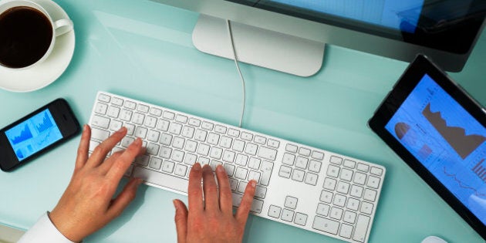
How far back from the lens is the white cable at (237, 69)? Reply in plain English.
It's about 42.0 inches away.
Along the viewing direction, how far away is the phone screen at (33, 134)? Reply in plain English.
That's 42.2 inches.
Check: pixel (267, 96) nearer than 73 inches to camera?
Yes.
distance from camera to the monitor stand at (258, 47)? Reply in plain English.
Depth: 41.9 inches.
Is the keyboard key at (161, 179) less than 60 inches out from the lens?
Yes.
Please tell me whether pixel (25, 93) or pixel (484, 129) is farther from the camera. Reply in plain English.
Pixel (25, 93) is further away.
What's the distance from my viewpoint to pixel (135, 172)? Reply in plain English.
The camera is 41.4 inches from pixel (135, 172).
